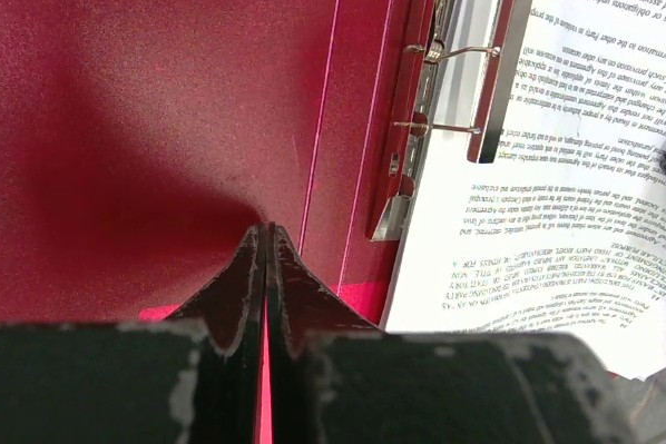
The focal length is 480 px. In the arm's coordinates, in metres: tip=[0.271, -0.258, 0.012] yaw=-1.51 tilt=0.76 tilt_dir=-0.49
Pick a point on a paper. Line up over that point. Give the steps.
Paper: pixel (551, 243)
Where the gripper would land: (260, 233)
Error right in the image ~ 0.138 m
Error up in the image ~ -0.025 m
Image right, in the arm's axes = (cos(yaw), sin(yaw)) = (cos(-1.51), sin(-1.51)) = (0.061, -0.998)
Image up, in the arm's axes = (-sin(yaw), cos(yaw)) = (0.998, 0.061)
Move = error right * image right + error up * image up = 0.138 * (0.061, -0.998) + (-0.025) * (0.998, 0.061) = (-0.017, -0.139) m
Target = tip + move = (0.271, -0.258) + (-0.017, -0.139) = (0.254, -0.397) m
Length of the move = sqrt((-0.017)**2 + (-0.139)**2) = 0.140 m
Lined up before moving (within 0.02 m)? 0.140 >= 0.02, so no
